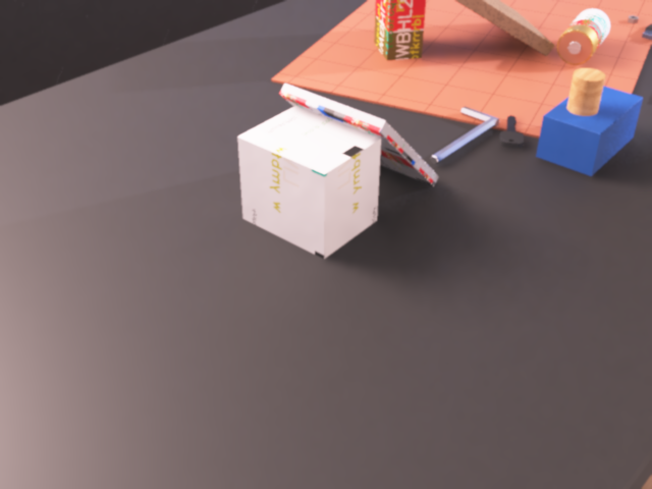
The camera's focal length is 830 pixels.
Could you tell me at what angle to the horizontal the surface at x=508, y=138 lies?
2 degrees

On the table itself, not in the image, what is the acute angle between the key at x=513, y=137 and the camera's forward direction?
11 degrees

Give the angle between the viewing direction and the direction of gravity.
54 degrees

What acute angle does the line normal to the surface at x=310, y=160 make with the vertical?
0 degrees

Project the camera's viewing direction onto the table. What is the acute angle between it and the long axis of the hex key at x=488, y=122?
41 degrees

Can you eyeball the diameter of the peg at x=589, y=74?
2.2 centimeters

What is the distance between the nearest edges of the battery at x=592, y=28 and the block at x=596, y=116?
10.6 centimeters

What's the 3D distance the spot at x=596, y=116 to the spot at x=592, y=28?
18.6 centimeters

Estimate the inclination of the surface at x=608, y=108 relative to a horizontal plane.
0 degrees

